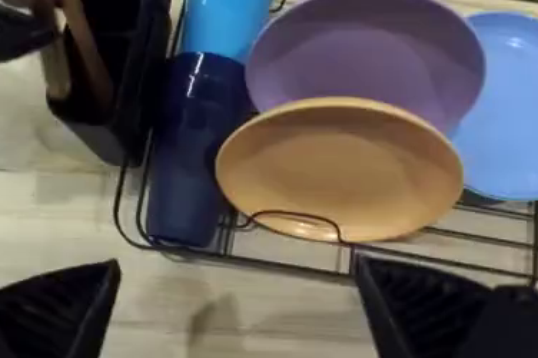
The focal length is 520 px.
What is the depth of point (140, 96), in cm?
40.6
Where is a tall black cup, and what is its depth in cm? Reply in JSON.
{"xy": [116, 57], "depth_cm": 40.7}
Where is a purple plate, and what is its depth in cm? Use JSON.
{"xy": [367, 50], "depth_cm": 39.5}
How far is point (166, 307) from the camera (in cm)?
45.8
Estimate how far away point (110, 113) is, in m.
0.419
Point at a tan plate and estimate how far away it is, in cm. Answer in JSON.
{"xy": [346, 165], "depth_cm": 39.0}
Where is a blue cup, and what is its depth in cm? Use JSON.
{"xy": [193, 129], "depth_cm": 39.8}
